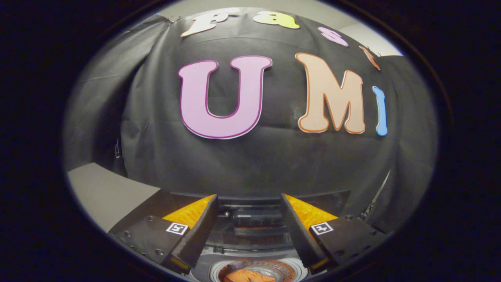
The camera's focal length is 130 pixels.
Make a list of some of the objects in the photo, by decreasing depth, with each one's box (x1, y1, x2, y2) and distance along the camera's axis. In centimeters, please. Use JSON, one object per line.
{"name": "purple letter U", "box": [178, 56, 272, 139], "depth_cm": 36.7}
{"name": "beige letter M", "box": [295, 52, 365, 134], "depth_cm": 30.4}

